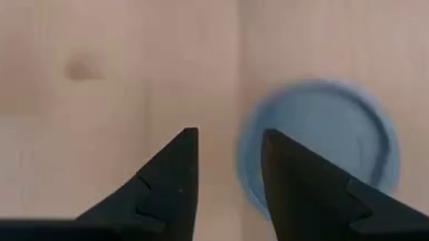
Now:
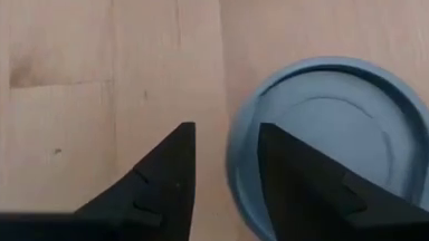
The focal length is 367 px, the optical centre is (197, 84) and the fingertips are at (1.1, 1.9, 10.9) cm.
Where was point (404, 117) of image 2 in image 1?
[373, 126]
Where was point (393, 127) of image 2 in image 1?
[363, 134]
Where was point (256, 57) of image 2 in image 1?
[264, 69]
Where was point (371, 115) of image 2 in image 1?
[347, 124]
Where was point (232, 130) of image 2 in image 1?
[240, 129]
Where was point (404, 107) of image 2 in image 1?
[375, 120]
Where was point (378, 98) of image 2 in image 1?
[357, 113]
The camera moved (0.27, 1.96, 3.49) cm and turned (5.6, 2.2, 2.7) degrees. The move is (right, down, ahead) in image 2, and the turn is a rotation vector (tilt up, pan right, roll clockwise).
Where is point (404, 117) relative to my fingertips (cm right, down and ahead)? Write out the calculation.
Match in image 1: (373, 126)
Lens distortion: small
Without the rotation = (373, 126) rotated by (-5.6, -2.2, -2.7) degrees = (361, 154)
Disparity in x = 361 - 404 = -43 px
Pixels from centre = 361 - 197 = 164 px
Depth = (focal length · move right - pixels from centre · move ahead) / disparity = (367 · 0.27 - 164 · 3.49) / (-43) = (99.09 - 572.36) / (-43) = -473.27 / (-43) = 11.0 cm
Right of the camera = (x - centre x) · depth / focal length = (404 - 197) · 11.0 / 367 = 6.2 cm
Down from the camera = (y - centre y) · depth / focal length = (117 - 84) · 11.0 / 367 = 1.0 cm
Offset = (right, down, depth) - fingertips = (6.2, 1.0, 11.0) - (1.1, 1.9, 10.9) = (5.1, -0.9, 0.1) cm
If I closed now, would that point be between the fingertips? no
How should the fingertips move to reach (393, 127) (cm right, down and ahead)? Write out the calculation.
Match in image 1: (363, 134)
Lens distortion: small
Without the rotation = (363, 134) rotated by (-5.6, -2.2, -2.7) degrees = (352, 162)
Disparity in x = 352 - 393 = -41 px
Pixels from centre = 352 - 197 = 155 px
Depth = (focal length · move right - pixels from centre · move ahead) / disparity = (367 · 0.27 - 155 · 3.49) / (-41) = (99.09 - 540.95) / (-41) = -441.86 / (-41) = 10.8 cm
Right of the camera = (x - centre x) · depth / focal length = (393 - 197) · 10.8 / 367 = 5.8 cm
Down from the camera = (y - centre y) · depth / focal length = (127 - 84) · 10.8 / 367 = 1.3 cm
Offset = (right, down, depth) - fingertips = (5.8, 1.3, 10.8) - (1.1, 1.9, 10.9) = (4.7, -0.6, -0.1) cm
If I closed now, would that point be between the fingertips? maybe
